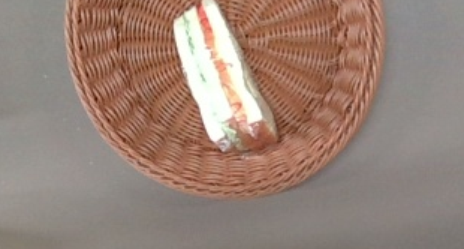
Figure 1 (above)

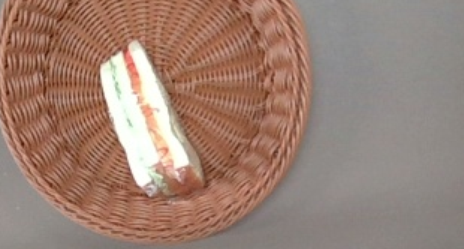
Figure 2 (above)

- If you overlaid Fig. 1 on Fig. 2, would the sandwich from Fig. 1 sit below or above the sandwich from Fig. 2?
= above
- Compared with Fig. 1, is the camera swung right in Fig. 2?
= yes
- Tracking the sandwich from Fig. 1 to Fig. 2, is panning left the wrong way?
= no
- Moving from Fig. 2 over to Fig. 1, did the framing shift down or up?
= down
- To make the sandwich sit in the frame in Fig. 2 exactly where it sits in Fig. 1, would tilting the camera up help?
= no
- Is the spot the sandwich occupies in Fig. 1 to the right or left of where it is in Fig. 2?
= right
